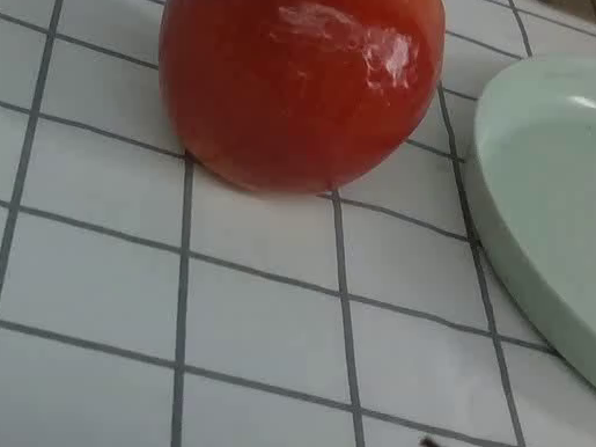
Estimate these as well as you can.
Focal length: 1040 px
Question: Looking at this photo, is the point at (501, 270) or the apple seen at (302, 48) farther from where the picture was taken?
Answer: The point at (501, 270).

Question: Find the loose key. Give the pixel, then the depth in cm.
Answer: This photo doesn't show any loose key.

Question: What depth does the camera see the point at (167, 310) at in cm?
Answer: Roughly 26.0 cm.

